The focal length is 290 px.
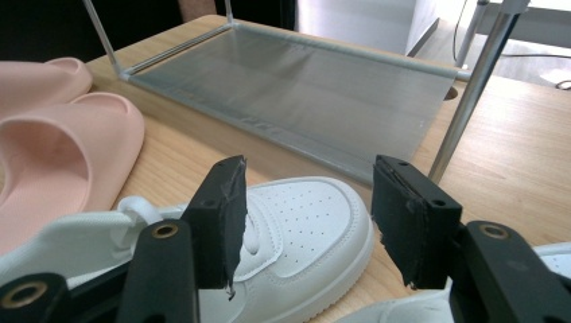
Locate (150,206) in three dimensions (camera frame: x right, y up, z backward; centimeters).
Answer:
(-7.1, -2.4, -15.4)

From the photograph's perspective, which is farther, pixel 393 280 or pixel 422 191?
pixel 393 280

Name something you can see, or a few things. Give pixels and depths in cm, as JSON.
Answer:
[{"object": "rack post", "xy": [473, 88], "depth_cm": 18.0}]

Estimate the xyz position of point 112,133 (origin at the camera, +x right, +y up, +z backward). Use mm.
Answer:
(-177, 28, -299)

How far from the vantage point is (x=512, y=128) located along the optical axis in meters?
0.334

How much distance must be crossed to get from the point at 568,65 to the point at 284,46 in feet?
6.648

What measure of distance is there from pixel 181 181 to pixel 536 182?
349 millimetres

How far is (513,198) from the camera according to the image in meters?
0.265

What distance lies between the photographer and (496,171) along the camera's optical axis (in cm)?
29.0

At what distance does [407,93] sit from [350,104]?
81mm

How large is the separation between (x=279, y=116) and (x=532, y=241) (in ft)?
0.908

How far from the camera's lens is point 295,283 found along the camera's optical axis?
0.558 feet

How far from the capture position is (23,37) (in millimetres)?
998

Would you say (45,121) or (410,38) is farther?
(410,38)

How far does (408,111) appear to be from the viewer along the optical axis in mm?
365

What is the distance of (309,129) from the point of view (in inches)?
13.77

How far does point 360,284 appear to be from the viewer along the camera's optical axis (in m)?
0.217
